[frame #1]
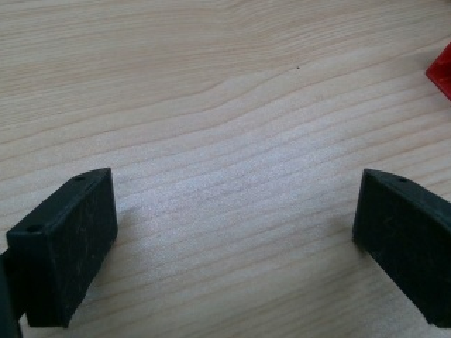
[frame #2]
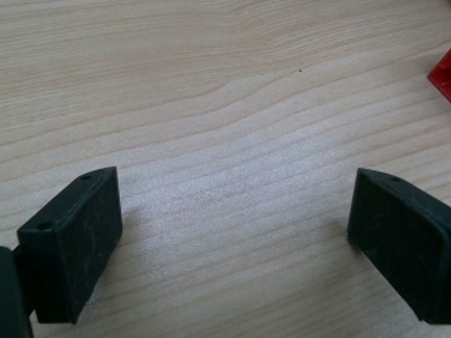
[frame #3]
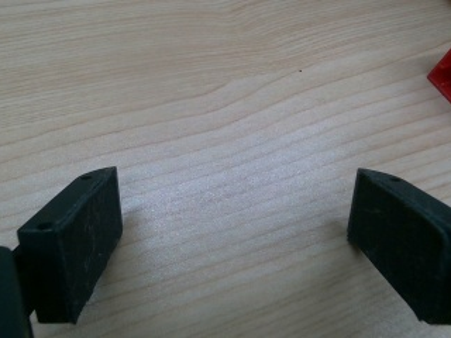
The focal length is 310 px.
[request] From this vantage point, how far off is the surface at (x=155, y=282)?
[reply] 3.7 inches
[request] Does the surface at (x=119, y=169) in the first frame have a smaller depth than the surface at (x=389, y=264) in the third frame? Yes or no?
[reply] No
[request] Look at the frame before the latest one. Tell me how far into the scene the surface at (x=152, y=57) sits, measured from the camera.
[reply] 5.5 inches
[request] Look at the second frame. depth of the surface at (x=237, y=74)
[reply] 5.4 inches
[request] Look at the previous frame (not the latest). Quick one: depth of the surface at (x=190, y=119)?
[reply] 4.9 inches
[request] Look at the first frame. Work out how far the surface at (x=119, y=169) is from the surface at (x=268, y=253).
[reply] 2.4 inches
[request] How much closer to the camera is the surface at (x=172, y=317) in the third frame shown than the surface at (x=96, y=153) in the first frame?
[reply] 0.9 inches
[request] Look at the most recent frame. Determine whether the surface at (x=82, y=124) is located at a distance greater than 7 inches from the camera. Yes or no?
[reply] No
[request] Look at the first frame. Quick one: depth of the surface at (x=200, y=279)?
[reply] 3.7 inches
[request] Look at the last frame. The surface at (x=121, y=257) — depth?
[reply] 3.8 inches
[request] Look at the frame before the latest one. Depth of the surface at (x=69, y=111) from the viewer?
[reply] 4.8 inches
